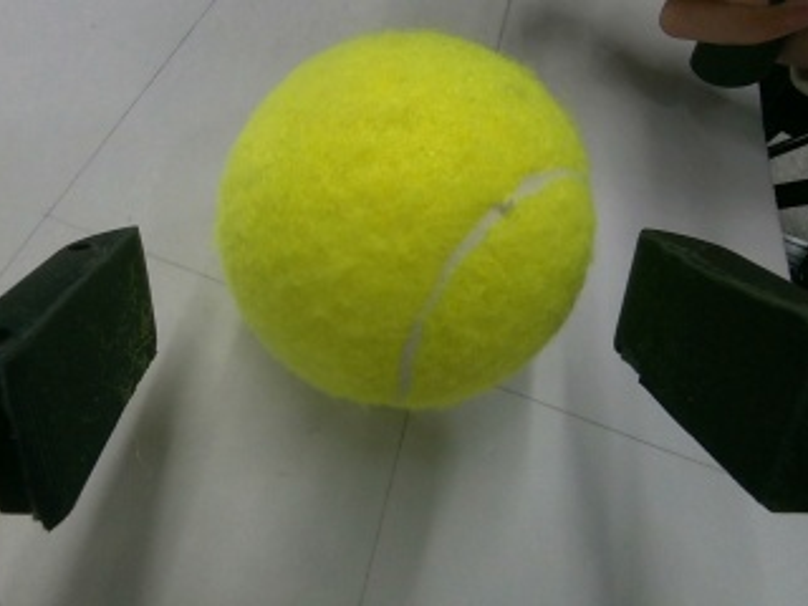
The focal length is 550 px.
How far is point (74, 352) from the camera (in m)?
0.068
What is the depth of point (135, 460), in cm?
10.4
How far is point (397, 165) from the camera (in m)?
0.072
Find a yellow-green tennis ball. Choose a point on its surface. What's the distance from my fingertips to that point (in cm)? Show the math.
Where the fingertips would meet: pixel (374, 279), depth ≈ 10.8 cm
Yellow-green tennis ball: pixel (405, 215), depth ≈ 7.2 cm
Ahead = object depth − fingertip depth = 7.2 − 10.8 = -3.6 cm
Right of the fingertips ≈ 0.2 cm
Down from the fingertips ≈ -0.7 cm
Distance = √(ahead² + right² + down²) = √((-3.6)² + 0.2² + (-0.7)²) = 3.7 cm
